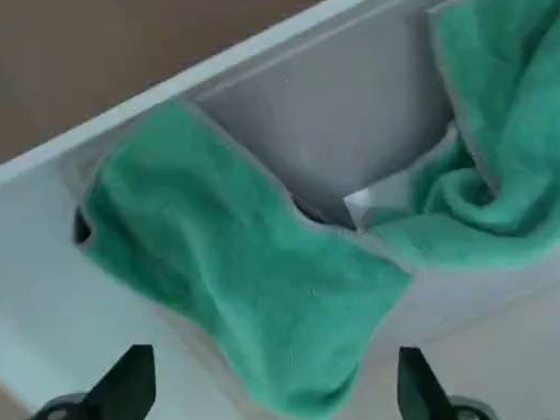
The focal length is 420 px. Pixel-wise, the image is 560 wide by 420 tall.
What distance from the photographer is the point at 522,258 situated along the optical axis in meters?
0.199

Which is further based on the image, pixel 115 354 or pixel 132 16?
pixel 115 354

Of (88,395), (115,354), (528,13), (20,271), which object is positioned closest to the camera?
(88,395)

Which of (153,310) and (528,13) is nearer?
(528,13)

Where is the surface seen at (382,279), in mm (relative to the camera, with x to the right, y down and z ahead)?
(55, 37, 220)

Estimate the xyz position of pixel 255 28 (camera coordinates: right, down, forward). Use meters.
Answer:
(-0.012, -0.086, 0.200)

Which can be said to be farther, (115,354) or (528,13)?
(115,354)

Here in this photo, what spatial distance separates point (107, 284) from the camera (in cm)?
25.4

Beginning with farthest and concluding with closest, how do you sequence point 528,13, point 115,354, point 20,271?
point 115,354, point 20,271, point 528,13

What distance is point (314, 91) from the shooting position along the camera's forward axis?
0.214 meters

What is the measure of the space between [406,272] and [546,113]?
0.103 m

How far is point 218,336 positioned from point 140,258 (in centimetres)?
6.1

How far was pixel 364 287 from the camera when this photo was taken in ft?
0.721

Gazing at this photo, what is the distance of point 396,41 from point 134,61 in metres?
0.127

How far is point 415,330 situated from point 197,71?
0.218m

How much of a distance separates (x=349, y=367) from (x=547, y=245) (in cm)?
12.2

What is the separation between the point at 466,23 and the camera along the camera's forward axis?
194 mm

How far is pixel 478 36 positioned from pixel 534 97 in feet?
0.129

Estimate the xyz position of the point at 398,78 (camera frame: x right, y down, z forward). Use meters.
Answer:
(0.061, -0.068, 0.213)

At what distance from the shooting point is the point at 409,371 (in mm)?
118

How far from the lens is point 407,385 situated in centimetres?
12.1

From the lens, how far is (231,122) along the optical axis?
0.218m

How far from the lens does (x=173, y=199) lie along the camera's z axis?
8.26 inches
